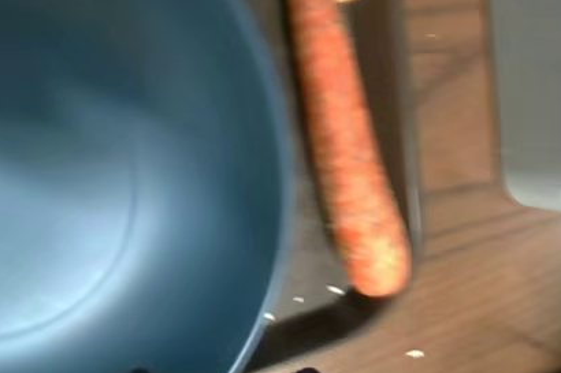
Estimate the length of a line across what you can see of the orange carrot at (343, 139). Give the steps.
Physical size ≈ 2.2 cm
Endpoints: (314, 148), (372, 132)
Size in pixels = √((372 − 314)² + (148 − 132)²) = 60 px
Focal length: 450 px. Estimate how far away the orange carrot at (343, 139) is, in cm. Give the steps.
Depth = focal length × physical size ÷ size in pixels = 450 × 2.2 ÷ 60 = 16.5 cm
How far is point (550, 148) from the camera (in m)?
0.183
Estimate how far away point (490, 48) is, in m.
0.191
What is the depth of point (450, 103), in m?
0.194
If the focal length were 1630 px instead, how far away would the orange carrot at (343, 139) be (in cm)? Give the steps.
Depth = focal length × physical size ÷ size in pixels = 1630 × 2.2 ÷ 60 = 59.8 cm
